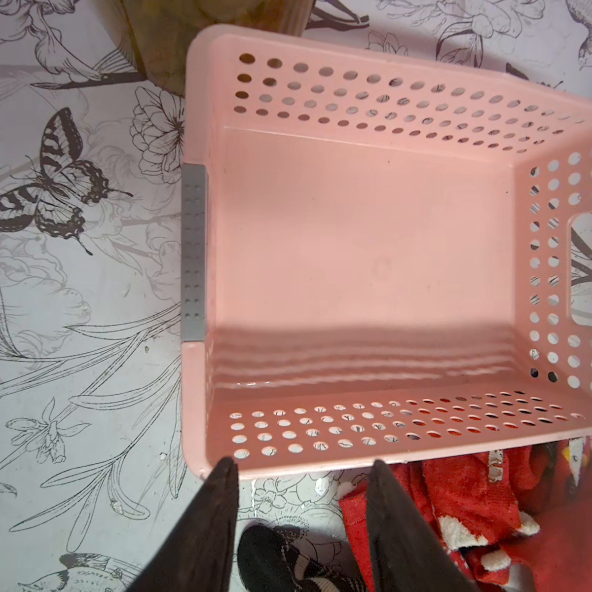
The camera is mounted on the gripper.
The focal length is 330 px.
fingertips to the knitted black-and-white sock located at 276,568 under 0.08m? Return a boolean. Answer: False
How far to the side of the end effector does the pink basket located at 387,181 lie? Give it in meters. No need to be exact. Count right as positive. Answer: 0.07
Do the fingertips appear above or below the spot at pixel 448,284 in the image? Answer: Below
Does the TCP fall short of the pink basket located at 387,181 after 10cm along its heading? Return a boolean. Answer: True
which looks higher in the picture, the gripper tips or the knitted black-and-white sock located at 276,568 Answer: The gripper tips
